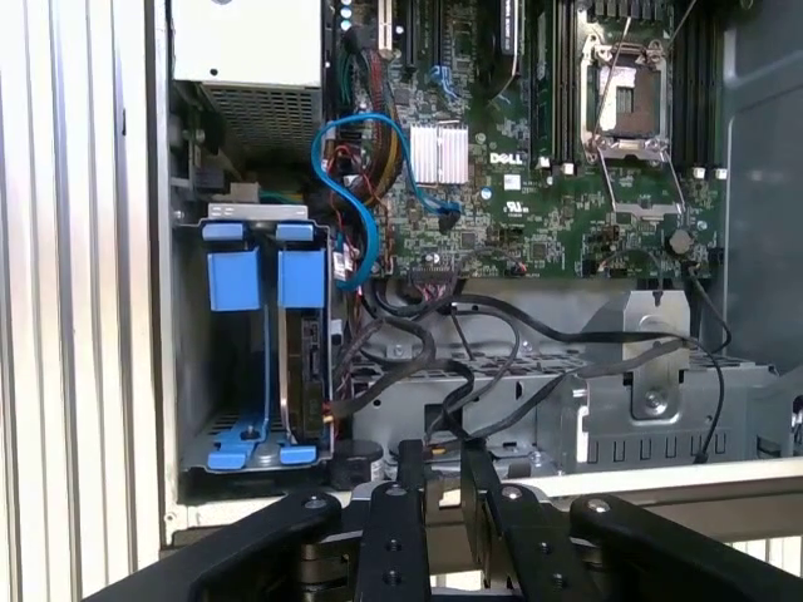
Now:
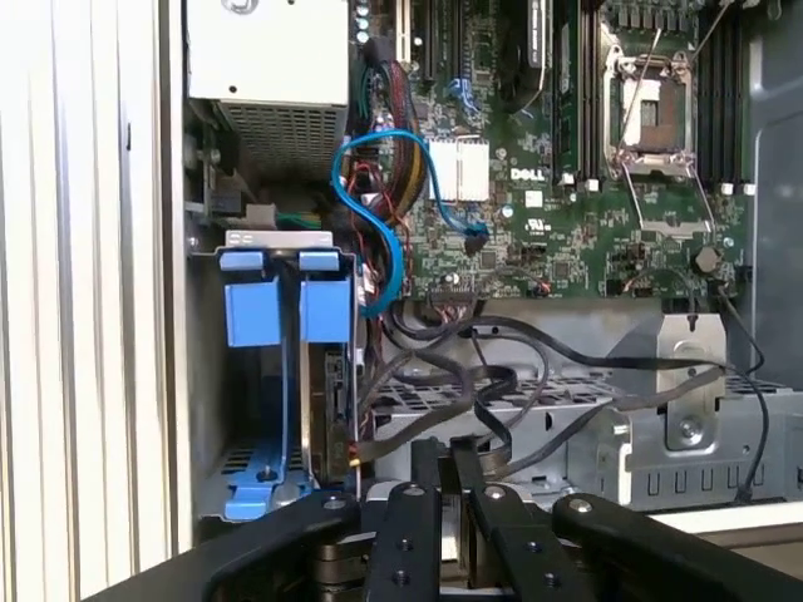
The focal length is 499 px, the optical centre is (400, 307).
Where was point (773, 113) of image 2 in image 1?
[745, 100]
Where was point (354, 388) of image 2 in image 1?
[329, 351]
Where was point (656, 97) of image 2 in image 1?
[632, 84]
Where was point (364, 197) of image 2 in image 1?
[346, 178]
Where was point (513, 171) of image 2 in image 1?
[492, 155]
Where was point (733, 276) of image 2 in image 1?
[706, 258]
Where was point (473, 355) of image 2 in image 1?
[452, 331]
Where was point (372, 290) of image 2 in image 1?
[350, 267]
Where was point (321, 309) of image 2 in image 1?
[297, 277]
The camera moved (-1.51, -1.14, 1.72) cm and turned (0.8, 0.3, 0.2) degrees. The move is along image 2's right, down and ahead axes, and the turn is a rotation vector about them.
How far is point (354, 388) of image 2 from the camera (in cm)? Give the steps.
Same point in image 1: (329, 351)
Lens distortion: small
With the camera's turn undone = (329, 351) rotated by (-0.8, -0.3, -0.2) degrees = (326, 358)
Disparity in y = 358 - 388 = -30 px
Pixels from centre = 358 - 307 = 51 px
Depth = (focal length * move down - pixels from centre * move ahead) / disparity = (499 * (-1.14) - 51 * 1.72) / (-30) = (-568.86 - 87.72) / (-30) = -656.58 / (-30) = 21.9 cm
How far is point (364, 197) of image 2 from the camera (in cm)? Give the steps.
Same point in image 1: (346, 178)
Lens distortion: small
With the camera's turn undone = (346, 178) rotated by (-0.8, -0.3, -0.2) degrees = (343, 186)
Disparity in x = 343 - 364 = -21 px
Pixels from centre = 343 - 400 = -57 px
Depth = (focal length * move right - pixels from centre * move ahead) / disparity = (499 * (-1.51) - (-57) * 1.72) / (-21) = (-753.49 - (-98.04)) / (-21) = -655.45 / (-21) = 31.2 cm
